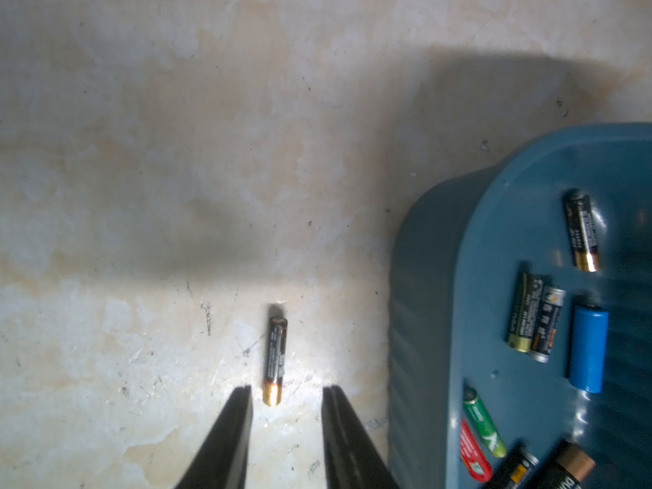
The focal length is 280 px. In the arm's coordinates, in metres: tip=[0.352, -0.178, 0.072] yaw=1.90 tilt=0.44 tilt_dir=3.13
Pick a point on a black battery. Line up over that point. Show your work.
Black battery: pixel (276, 359)
Where the gripper would land: (280, 341)
Error right in the image ≈ -0.002 m
Error up in the image ≈ -0.009 m
Image right, in the arm's axes = (cos(yaw), sin(yaw)) = (cos(1.90), sin(1.90)) = (-0.323, 0.946)
Image up, in the arm's axes = (-sin(yaw), cos(yaw)) = (-0.946, -0.323)
Move = error right * image right + error up * image up = -0.002 * (-0.323, 0.946) + (-0.009) * (-0.946, -0.323) = (0.009, 0.001) m
Target = tip + move = (0.352, -0.178) + (0.009, 0.001) = (0.361, -0.177) m
Length of the move = sqrt(0.009^2 + 0.001^2) = 0.009 m
Lined up already (within 0.02 m)? 0.009 < 0.02, so yes
